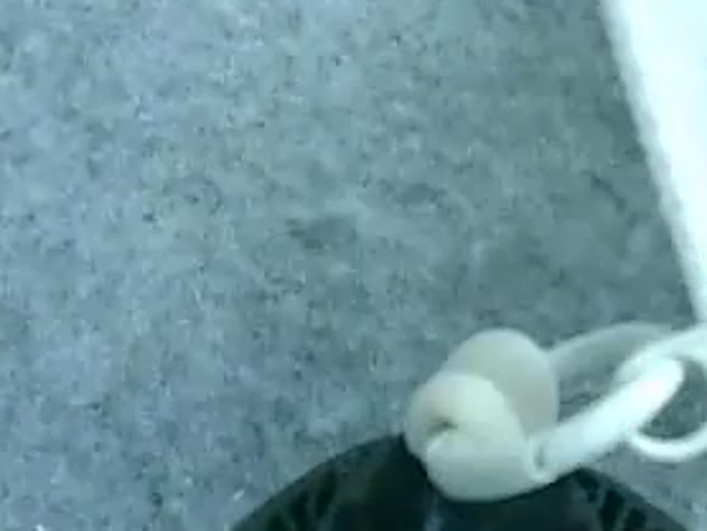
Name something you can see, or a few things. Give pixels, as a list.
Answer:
- pull cord (489, 415)

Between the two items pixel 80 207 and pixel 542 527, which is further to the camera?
pixel 80 207

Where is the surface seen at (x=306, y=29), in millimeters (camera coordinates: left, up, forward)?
(11, 56, 278)

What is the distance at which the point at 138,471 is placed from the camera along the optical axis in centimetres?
22.6

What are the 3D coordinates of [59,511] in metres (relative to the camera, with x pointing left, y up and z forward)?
(0.053, -0.045, 0.224)

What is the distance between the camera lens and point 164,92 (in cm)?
27.1

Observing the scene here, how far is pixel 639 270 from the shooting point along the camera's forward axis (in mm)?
239

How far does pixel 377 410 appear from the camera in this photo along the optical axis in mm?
228

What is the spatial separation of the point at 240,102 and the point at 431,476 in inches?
6.69

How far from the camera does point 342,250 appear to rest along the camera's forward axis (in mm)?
247

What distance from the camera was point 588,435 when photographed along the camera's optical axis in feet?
0.363

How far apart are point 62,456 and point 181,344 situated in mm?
30

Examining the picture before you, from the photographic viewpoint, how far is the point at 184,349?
0.238 m

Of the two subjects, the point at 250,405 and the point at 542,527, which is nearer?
the point at 542,527

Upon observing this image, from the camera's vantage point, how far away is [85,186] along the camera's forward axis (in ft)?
0.850

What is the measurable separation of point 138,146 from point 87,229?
2.3 centimetres
